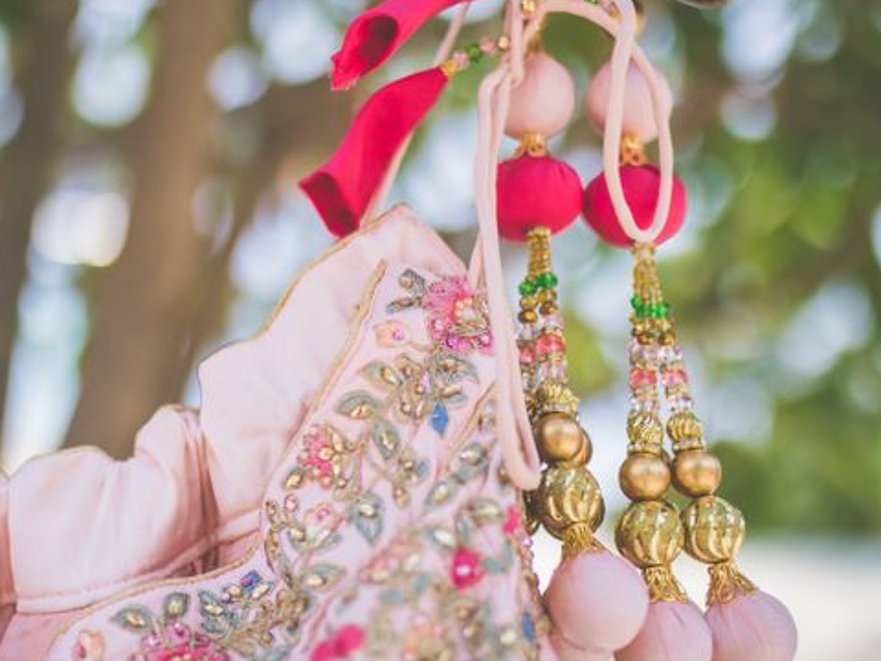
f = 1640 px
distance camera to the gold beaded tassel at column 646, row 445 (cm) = 45.5
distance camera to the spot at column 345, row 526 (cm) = 43.4
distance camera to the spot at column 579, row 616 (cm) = 42.8
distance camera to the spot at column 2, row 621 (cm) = 50.9
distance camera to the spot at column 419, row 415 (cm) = 43.7
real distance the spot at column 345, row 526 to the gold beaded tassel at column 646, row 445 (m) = 0.089
